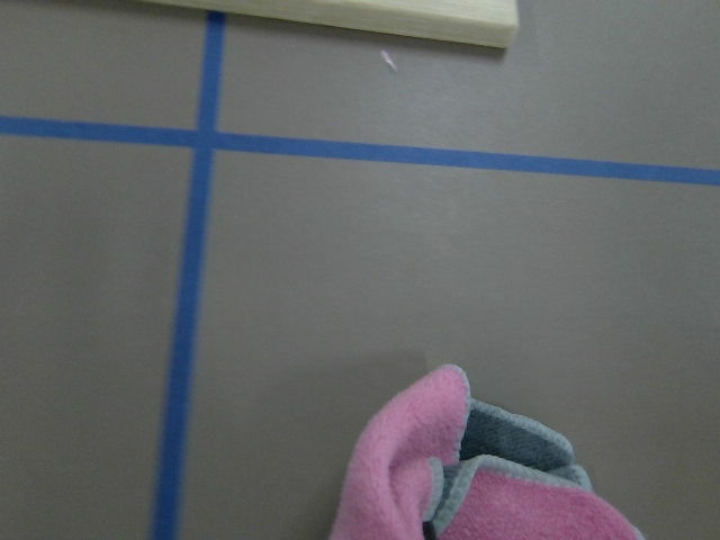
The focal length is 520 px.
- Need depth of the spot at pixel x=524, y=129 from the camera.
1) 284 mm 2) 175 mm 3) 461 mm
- 1
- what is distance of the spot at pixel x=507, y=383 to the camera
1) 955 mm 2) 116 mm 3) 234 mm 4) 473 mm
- 3
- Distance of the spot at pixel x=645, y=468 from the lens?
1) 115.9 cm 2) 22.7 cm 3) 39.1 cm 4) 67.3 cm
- 2
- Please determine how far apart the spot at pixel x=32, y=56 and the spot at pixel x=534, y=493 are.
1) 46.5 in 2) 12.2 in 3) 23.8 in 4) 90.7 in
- 2
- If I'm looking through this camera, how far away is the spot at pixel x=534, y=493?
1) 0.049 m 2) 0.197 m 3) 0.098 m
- 2
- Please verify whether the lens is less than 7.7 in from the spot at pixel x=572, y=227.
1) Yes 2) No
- 2
